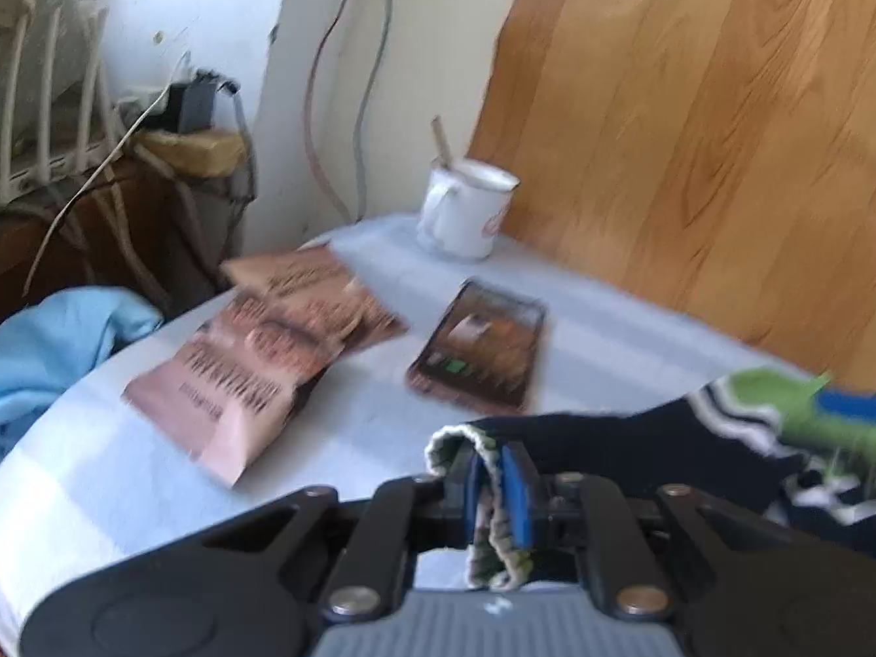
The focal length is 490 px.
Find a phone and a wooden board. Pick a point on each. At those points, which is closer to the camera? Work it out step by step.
Phone: pixel (481, 356), depth ~ 33.2 cm
Wooden board: pixel (748, 153), depth ~ 46.8 cm
Depths: 33.2 < 46.8
Closer to the camera: phone
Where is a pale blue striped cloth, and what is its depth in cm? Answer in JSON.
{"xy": [617, 343], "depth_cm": 43.4}
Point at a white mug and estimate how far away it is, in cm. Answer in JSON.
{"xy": [461, 219], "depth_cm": 45.4}
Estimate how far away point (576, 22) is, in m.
0.443
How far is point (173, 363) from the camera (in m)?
0.221
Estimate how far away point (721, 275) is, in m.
0.542
